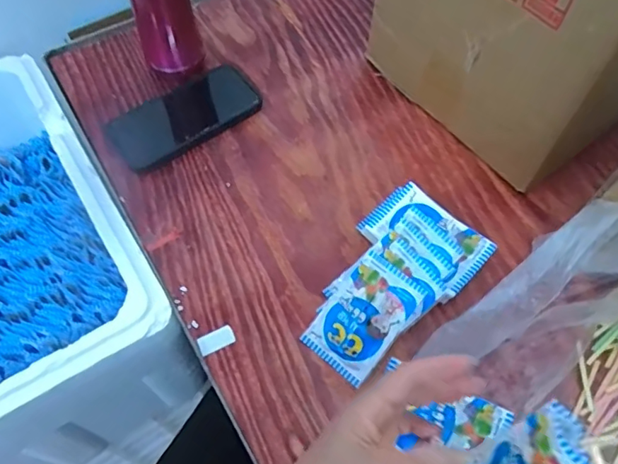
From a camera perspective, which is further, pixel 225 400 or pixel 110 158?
pixel 110 158

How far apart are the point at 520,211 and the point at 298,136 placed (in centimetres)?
25.1

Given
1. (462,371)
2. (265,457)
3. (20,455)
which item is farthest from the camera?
(20,455)

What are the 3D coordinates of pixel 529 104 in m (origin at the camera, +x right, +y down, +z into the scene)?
(0.200, -0.116, 0.477)

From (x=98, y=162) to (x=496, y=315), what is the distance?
1.455 feet

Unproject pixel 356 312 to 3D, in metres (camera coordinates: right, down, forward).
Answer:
(0.042, 0.072, 0.467)

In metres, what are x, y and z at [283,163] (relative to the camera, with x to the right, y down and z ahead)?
(-0.027, -0.075, 0.575)

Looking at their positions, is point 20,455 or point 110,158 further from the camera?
point 110,158

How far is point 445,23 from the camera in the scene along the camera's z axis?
496mm

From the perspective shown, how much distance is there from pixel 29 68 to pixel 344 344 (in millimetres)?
513

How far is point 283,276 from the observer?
514 millimetres

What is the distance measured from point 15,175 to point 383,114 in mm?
489

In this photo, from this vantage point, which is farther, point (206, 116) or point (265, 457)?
point (206, 116)

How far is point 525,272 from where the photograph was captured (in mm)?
414

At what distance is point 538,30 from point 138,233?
0.408m

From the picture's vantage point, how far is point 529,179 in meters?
0.534

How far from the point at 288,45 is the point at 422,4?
0.212 meters

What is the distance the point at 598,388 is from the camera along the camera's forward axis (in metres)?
0.452

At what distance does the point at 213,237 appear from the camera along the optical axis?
1.752ft

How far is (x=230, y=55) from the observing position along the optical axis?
0.652 metres

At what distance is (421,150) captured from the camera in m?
0.587

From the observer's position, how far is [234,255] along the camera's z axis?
52.3 cm

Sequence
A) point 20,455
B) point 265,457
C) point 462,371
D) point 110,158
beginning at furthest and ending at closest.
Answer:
point 110,158 > point 20,455 > point 265,457 > point 462,371
